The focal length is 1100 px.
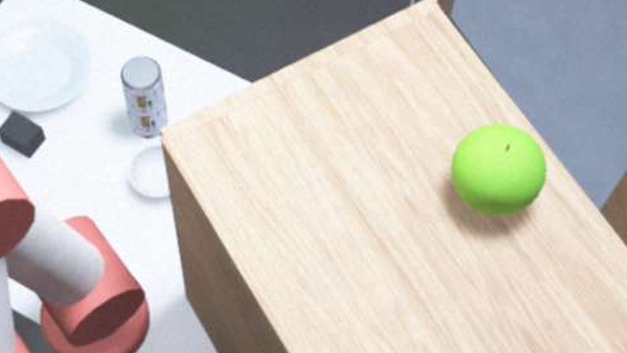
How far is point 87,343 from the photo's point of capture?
124.9 centimetres

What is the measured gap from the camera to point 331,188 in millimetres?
998

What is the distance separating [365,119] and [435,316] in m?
0.197

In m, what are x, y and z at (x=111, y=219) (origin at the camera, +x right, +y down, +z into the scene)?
(-0.264, 0.056, 1.436)

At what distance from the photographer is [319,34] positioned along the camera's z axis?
5.184 feet

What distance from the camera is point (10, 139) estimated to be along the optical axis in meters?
1.442

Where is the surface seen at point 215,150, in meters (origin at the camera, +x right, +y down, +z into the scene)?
(-0.090, -0.024, 1.009)

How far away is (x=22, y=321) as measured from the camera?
136.9cm

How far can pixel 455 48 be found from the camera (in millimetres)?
1070

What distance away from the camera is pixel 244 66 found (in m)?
1.551

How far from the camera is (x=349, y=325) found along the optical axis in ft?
3.090

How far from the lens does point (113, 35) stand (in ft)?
5.126

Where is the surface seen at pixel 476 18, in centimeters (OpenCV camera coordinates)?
(34.7, -33.8, 240.2)
